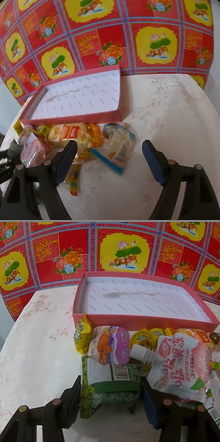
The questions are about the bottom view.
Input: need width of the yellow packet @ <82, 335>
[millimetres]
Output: 21 millimetres
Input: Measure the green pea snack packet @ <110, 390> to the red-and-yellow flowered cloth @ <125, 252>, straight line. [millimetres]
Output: 281 millimetres
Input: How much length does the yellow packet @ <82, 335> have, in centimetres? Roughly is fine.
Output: 4 centimetres
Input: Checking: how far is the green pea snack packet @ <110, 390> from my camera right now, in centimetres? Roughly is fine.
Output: 9 centimetres
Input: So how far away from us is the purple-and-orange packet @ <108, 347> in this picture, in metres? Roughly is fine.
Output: 0.14 metres
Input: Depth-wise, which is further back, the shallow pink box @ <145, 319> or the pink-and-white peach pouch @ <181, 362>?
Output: The shallow pink box
